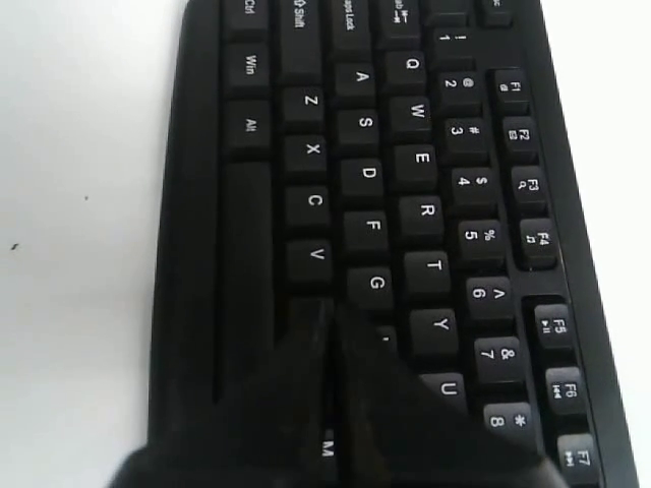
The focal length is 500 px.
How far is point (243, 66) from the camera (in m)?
0.183
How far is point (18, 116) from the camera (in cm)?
19.1
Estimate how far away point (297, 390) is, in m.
0.075
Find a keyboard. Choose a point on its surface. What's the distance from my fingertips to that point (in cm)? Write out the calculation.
Where the fingertips would meet: at (331, 364), depth: about 12.0 cm
Keyboard: at (369, 157), depth: about 17.6 cm
Ahead = object depth - fingertip depth = 17.6 - 12.0 = 5.6 cm
Right of the fingertips: about 1.4 cm
Down from the fingertips: about -5.7 cm
Distance = sqrt(ahead^2 + right^2 + down^2) = sqrt(5.6^2 + 1.4^2 + (-5.7)^2) = 8.1 cm
